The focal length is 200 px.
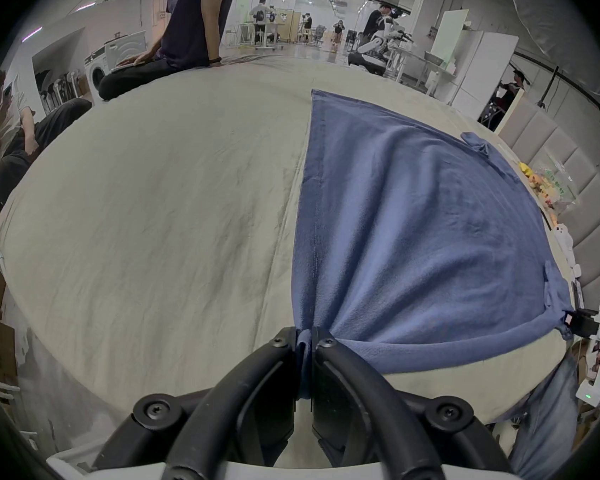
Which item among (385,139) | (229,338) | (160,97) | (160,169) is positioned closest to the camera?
(229,338)

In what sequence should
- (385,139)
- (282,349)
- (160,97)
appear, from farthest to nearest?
(160,97) → (385,139) → (282,349)

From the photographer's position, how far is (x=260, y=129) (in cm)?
24.7

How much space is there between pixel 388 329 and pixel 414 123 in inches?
17.23

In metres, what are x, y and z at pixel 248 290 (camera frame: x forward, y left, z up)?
(0.138, 0.037, -0.036)

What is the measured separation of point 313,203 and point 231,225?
77mm

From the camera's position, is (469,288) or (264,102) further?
(264,102)

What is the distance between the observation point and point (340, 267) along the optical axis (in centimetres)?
15.2

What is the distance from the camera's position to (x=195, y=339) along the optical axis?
0.376ft

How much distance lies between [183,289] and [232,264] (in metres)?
0.04

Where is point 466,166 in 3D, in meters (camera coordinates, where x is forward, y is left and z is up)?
(0.303, -0.342, 0.152)

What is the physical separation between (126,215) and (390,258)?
0.841 ft

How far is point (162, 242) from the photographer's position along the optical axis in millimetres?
146

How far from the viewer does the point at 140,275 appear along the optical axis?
129 millimetres

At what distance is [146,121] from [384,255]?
1.413ft

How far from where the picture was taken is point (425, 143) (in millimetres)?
310

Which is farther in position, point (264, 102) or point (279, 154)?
point (264, 102)

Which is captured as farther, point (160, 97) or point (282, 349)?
point (160, 97)

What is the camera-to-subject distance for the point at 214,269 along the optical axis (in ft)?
0.47

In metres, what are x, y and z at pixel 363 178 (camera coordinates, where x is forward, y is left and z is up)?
(0.214, -0.072, 0.070)

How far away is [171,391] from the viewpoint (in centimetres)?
9.2

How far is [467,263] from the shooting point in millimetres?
172

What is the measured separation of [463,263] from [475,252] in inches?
1.34
